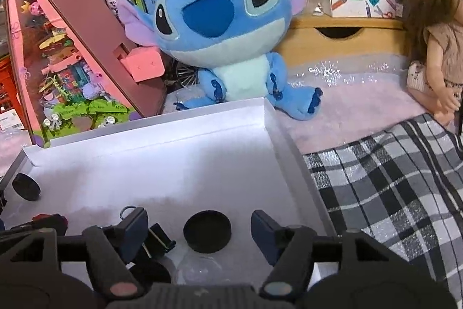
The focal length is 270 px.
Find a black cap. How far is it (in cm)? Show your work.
Pixel: (207, 231)
Edges: (186, 242), (229, 221)
Size in pixels = √((229 − 186)² + (242 − 221)²) = 48 px
Actual size ≈ 3.4 cm
Depth = focal length × actual size / size in pixels = 270 × 3.4 / 48 = 19.1 cm
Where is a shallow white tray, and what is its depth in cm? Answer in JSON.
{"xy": [148, 172], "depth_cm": 24.4}
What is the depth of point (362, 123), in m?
0.24
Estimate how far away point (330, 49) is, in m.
0.32
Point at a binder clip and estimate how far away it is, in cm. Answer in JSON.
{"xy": [158, 240], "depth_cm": 17.1}
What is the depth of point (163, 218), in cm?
20.0
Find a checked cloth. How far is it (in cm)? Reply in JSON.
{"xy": [400, 179], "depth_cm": 16.3}
